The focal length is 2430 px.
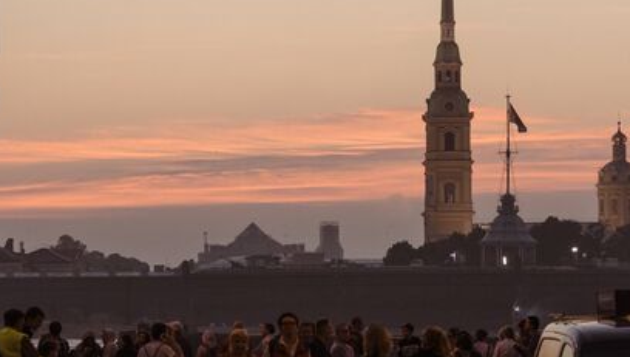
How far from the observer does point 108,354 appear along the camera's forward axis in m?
40.4

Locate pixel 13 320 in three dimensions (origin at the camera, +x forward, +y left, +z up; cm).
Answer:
(2355, 291, -137)

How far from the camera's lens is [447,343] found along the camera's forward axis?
1983 centimetres

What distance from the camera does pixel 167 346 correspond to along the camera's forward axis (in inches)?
1180

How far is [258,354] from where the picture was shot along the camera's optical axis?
2395 cm

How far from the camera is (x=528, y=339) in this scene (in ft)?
123

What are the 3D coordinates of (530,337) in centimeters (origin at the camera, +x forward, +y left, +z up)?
(3765, -335, -247)

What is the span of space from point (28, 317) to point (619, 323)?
23.0 feet

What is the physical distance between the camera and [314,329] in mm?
28855

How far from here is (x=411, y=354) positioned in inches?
783

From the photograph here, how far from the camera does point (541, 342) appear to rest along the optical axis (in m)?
21.9

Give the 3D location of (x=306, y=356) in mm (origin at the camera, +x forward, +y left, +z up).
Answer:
(22116, 77, -1615)

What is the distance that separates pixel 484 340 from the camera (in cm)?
3930
